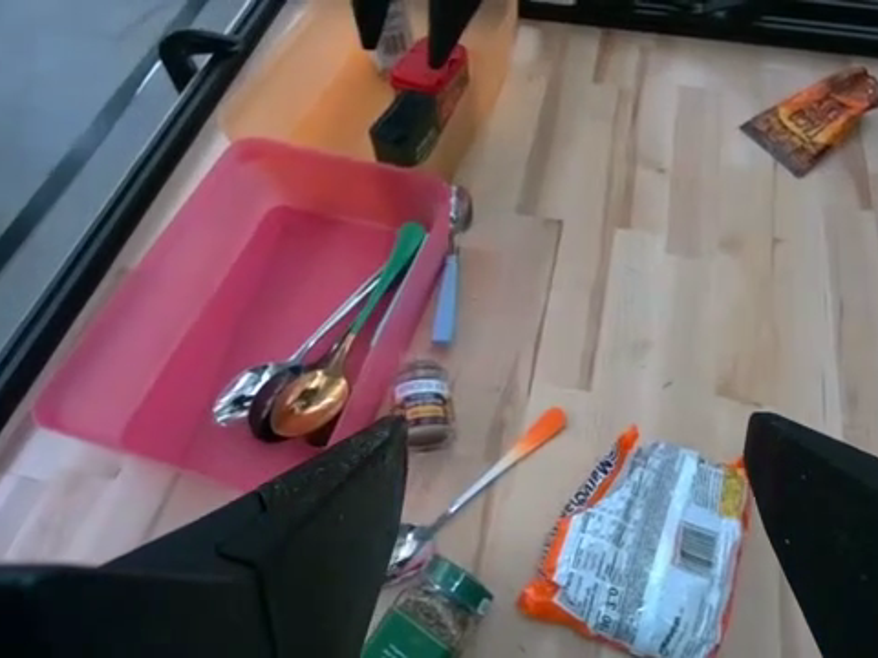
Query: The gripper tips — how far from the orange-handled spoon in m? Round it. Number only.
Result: 0.30
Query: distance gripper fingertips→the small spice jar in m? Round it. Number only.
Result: 0.28
